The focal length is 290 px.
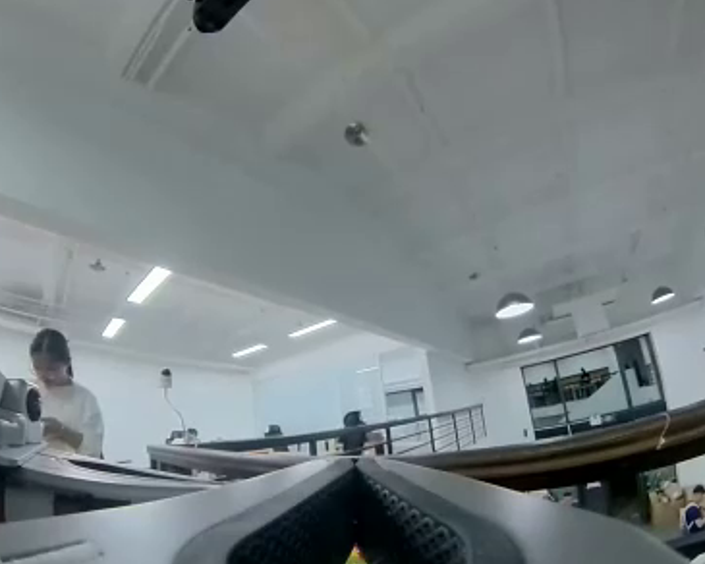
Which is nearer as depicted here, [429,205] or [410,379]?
[429,205]

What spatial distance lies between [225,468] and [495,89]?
3.213 meters

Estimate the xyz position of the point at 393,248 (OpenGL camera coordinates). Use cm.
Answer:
(59.4, 50.2, -426.2)

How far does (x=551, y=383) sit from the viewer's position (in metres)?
5.568

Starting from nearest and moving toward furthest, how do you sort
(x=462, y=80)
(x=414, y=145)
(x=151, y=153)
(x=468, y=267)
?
(x=151, y=153), (x=462, y=80), (x=414, y=145), (x=468, y=267)

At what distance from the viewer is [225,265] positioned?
2.037 metres

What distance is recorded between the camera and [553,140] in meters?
2.656

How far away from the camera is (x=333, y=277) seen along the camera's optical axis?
118.34 inches

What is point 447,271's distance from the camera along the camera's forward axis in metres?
4.921

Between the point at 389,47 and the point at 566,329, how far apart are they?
21.266 ft

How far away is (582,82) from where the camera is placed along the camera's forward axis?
2034 millimetres

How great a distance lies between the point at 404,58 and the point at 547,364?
21.759 ft

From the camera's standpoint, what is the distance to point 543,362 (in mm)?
5760

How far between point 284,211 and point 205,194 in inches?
31.31

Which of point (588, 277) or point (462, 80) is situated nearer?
point (462, 80)

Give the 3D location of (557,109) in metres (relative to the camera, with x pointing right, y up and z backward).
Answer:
(1.991, 1.755, -2.335)

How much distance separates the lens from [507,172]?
3.104 meters

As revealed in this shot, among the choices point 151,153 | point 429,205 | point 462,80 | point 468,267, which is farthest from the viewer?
point 468,267

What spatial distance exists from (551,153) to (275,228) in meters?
3.101

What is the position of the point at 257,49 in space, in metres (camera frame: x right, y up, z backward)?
(-0.701, 1.746, -1.845)

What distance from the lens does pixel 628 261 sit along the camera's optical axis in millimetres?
4555

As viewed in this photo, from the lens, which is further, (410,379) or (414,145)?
(410,379)

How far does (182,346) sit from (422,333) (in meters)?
4.865
